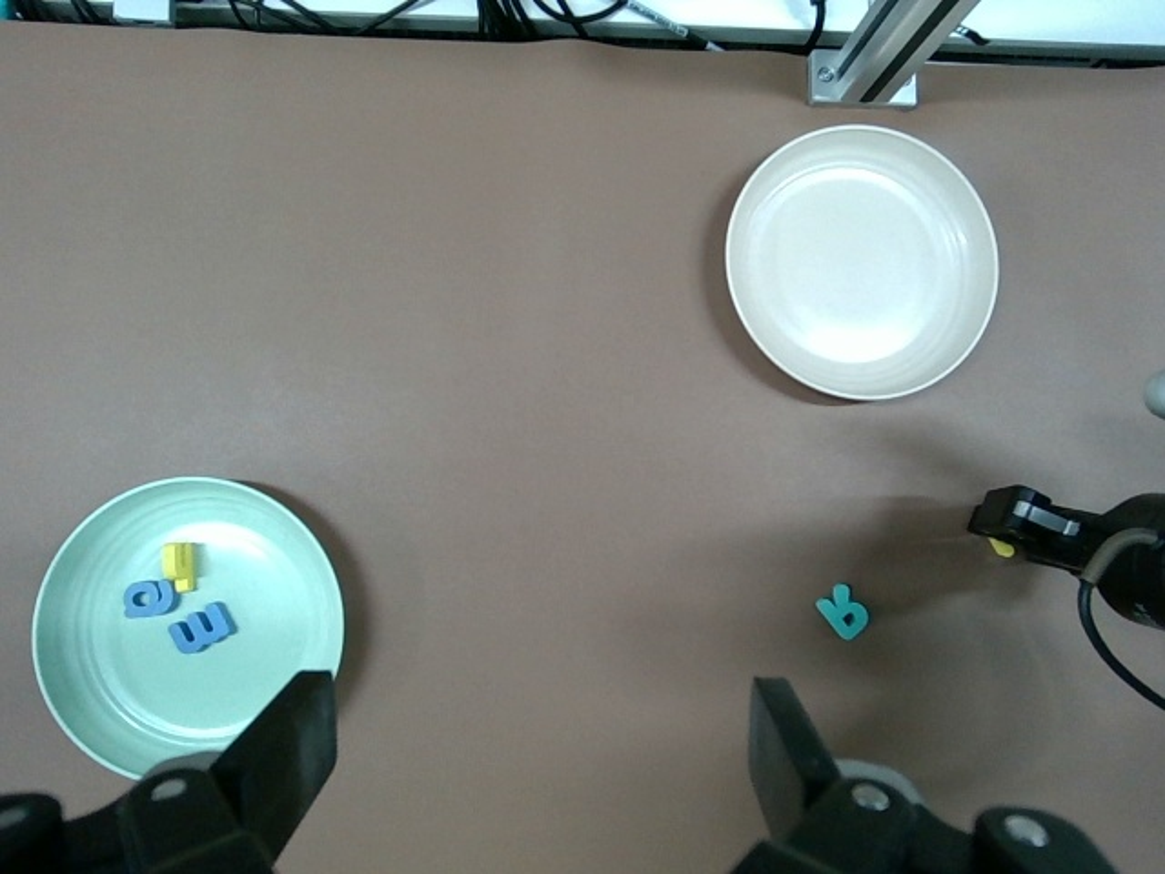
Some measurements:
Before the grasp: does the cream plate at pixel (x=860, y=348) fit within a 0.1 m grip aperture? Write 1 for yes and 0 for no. 0
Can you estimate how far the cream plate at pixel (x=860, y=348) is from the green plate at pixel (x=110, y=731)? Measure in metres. 0.58
